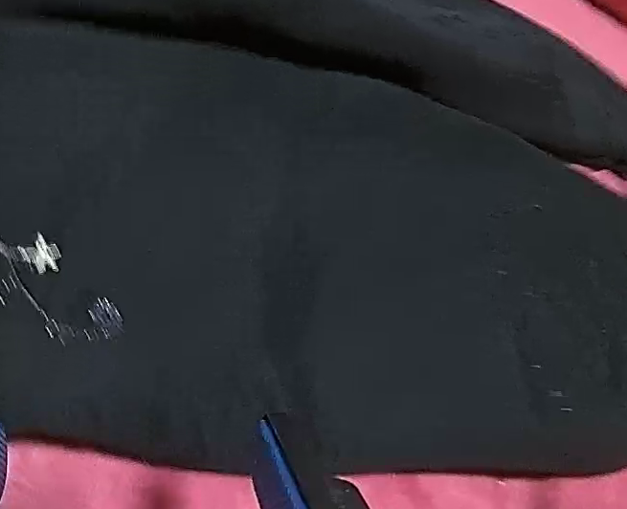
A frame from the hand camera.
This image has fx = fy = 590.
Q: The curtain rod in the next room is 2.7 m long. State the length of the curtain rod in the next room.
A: The curtain rod is 2.7 m long.
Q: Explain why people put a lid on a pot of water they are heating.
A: A lid traps heat so the water boils sooner.
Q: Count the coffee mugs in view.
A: There are no coffee mugs in view.
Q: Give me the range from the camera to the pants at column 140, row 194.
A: The camera is 21.9 centimeters from the pants at column 140, row 194.
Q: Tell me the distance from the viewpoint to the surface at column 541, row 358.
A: 27.1 centimeters.
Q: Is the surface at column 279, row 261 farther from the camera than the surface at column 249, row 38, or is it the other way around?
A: The surface at column 249, row 38 is the more distant one.
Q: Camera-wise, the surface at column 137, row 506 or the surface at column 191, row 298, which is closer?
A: The surface at column 137, row 506 is closer.
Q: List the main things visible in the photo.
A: Dark garment, pink fabric, gripper tip
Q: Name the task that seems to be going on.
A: Handling or folding laundry
